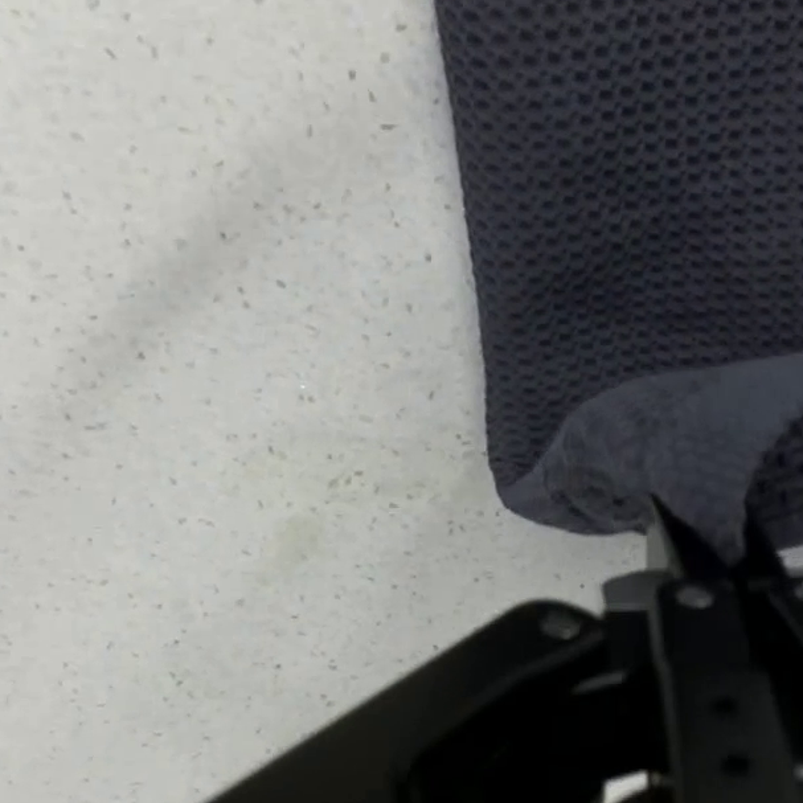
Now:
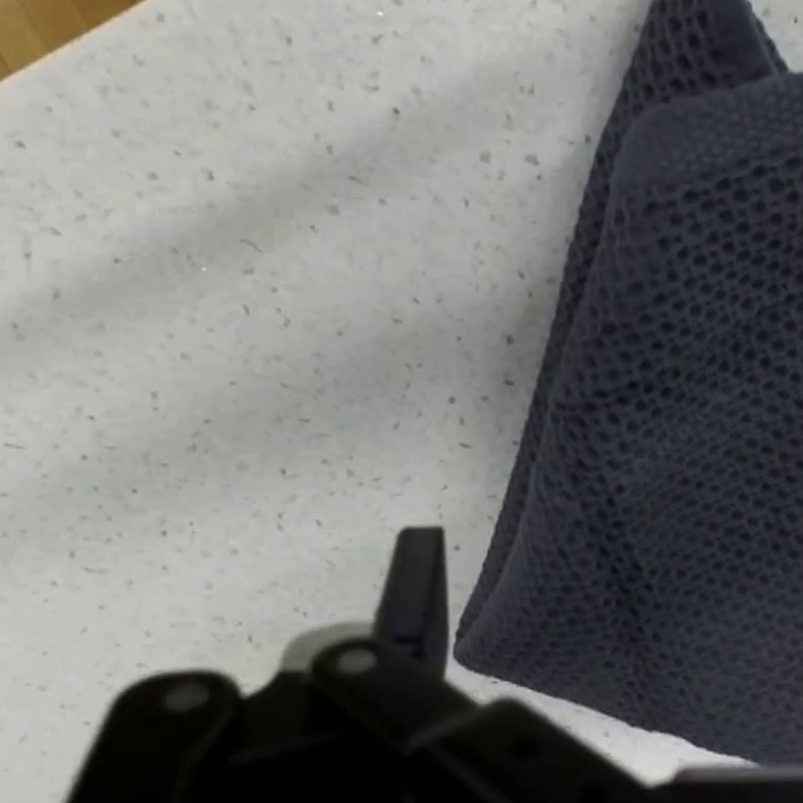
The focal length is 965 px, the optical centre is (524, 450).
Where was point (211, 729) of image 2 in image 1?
on the gripper
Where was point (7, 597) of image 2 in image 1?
[30, 489]
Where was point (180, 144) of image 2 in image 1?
out of view
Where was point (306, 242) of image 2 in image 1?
out of view
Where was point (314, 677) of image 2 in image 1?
on the gripper
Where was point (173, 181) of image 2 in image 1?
out of view
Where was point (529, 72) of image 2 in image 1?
out of view
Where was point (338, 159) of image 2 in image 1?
out of view
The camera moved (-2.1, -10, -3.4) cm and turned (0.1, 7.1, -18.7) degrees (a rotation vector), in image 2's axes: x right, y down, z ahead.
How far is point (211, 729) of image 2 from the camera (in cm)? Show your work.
Same point in image 1: it moves with the camera, so can't triangulate
Depth by eye ~ 10.0 cm
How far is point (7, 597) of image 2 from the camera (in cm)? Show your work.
Same point in image 1: (30, 489)
Lens distortion: small
Corrected for the turn = (30, 489) rotated by (-0.1, -7.1, 18.7) degrees = (-115, 301)
Disparity in y = 301 - 597 = -296 px
Pixels from centre = 301 - 450 = -149 px
Depth = (focal length * move down - pixels from centre * move ahead) / disparity = (965 * (-10) - (-149) * (-3.4)) / (-296) = (-9650 - 506.6) / (-296) = -10156.6 / (-296) = 34.3 cm
